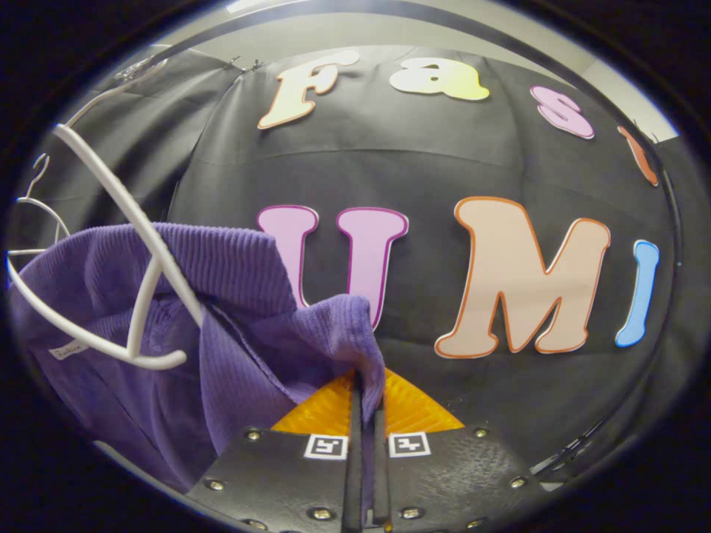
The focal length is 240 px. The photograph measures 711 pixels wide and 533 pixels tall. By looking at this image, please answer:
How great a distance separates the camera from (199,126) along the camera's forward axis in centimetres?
47.8

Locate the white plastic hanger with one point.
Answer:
[145, 233]

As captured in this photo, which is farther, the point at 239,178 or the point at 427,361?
the point at 239,178

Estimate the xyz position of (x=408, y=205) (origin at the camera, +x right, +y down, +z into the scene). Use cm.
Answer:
(8.4, -11.2, 36.3)

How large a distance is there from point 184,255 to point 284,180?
381mm

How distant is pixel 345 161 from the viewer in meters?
0.402

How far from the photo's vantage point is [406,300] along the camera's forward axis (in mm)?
358

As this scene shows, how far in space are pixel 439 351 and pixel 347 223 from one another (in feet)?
0.921

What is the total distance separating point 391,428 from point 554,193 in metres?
0.476

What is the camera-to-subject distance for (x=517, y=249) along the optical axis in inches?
11.81

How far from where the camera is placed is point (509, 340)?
0.318 m

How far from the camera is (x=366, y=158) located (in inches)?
15.38

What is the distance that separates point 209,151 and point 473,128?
0.655 metres

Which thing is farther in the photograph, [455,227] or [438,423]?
[455,227]

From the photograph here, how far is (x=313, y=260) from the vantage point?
0.404 m

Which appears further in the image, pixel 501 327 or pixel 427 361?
pixel 427 361

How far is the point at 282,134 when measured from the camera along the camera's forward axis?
0.456m

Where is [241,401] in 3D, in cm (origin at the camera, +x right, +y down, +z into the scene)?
(-7.5, 9.8, 11.6)
